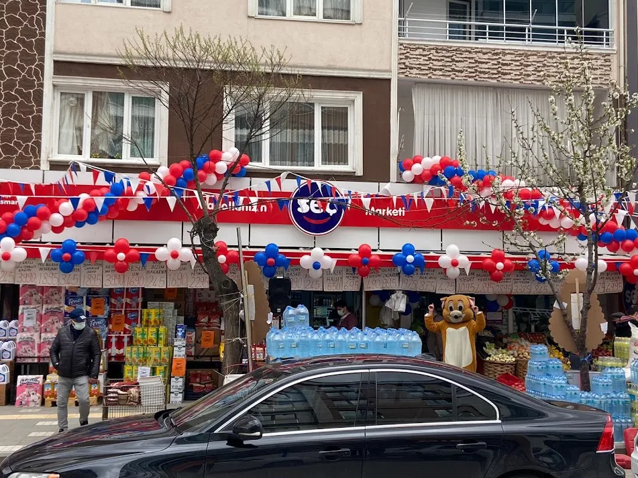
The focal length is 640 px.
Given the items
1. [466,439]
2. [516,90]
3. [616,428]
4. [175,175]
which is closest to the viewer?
[466,439]

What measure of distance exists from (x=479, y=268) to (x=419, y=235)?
1.28 metres

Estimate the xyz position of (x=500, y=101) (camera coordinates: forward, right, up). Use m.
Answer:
(13.73, 3.86, 2.93)

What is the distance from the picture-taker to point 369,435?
509cm

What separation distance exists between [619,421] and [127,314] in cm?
862

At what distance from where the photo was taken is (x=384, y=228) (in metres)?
12.4

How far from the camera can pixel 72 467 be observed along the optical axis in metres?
4.81

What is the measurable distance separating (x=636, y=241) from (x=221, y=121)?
8067mm

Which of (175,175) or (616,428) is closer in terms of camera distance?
(616,428)

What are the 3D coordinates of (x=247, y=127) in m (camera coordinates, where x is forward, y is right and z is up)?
(12.91, -1.44, 2.25)

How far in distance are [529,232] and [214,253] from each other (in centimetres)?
537

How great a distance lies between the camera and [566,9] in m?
14.5

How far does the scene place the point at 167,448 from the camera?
4925 mm

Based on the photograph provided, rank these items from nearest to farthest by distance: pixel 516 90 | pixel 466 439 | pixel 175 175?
pixel 466 439, pixel 175 175, pixel 516 90

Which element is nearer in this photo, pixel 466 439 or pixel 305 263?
pixel 466 439

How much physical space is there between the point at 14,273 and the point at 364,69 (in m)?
7.70

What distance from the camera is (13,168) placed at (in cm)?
1197

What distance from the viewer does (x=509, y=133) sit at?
13723 mm

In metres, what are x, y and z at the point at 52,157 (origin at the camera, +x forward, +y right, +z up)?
(12.23, -5.07, 1.55)

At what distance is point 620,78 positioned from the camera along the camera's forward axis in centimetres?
1365

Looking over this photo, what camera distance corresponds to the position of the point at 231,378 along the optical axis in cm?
885

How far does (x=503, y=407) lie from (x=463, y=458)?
576 mm

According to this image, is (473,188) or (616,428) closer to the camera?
(616,428)
